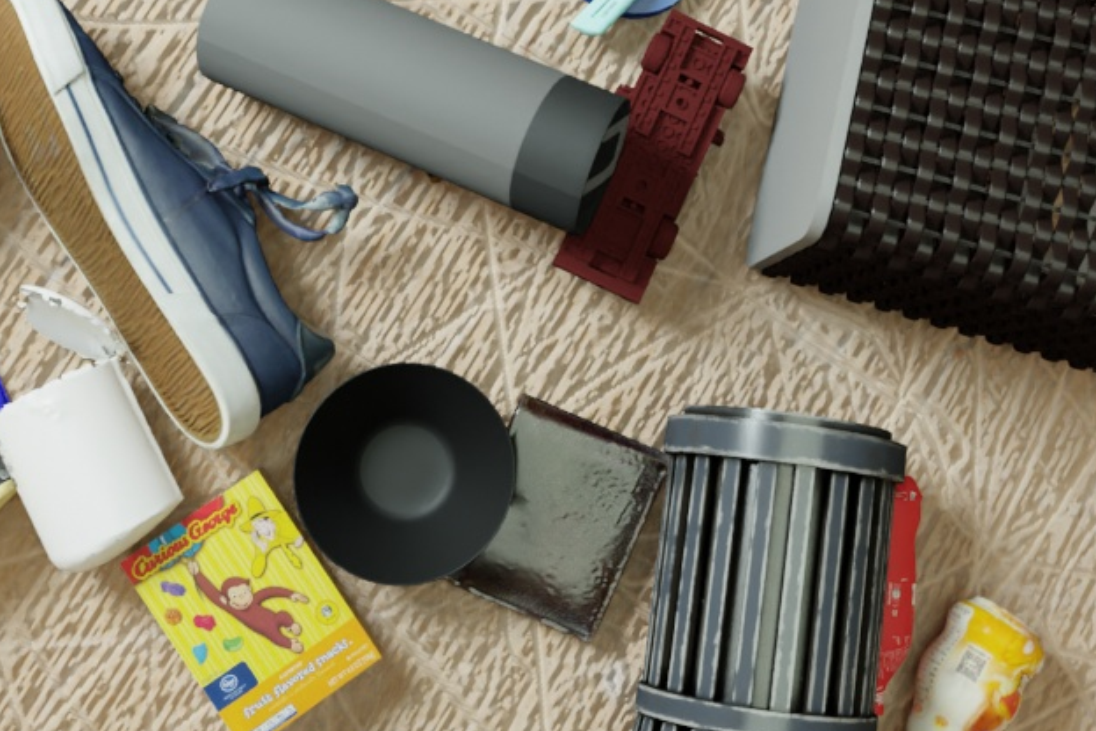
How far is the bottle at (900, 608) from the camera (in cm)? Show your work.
Endpoints: (903, 480), (882, 713)
Real size ≈ 14.1 cm
Size in the image = √((903 − 882)² + (713 − 480)²) = 234 px
Focal length ≈ 1610 px
Depth = focal length × real size / size in the image = 1610 × 14.1 / 234 = 97.0 cm
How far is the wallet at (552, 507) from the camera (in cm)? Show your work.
Endpoints: (600, 425), (520, 612)
Real size ≈ 12.1 cm
Size in the image = √((600 − 520)² + (612 − 425)²) = 203 px
Depth = focal length × real size / size in the image = 1610 × 12.1 / 203 = 96.0 cm
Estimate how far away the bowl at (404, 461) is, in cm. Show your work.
Endpoints: (292, 475), (515, 473)
Real size ≈ 12.9 cm
Size in the image = √((515 − 292)² + (475 − 473)²) = 223 px
Depth = focal length × real size / size in the image = 1610 × 12.9 / 223 = 93.1 cm
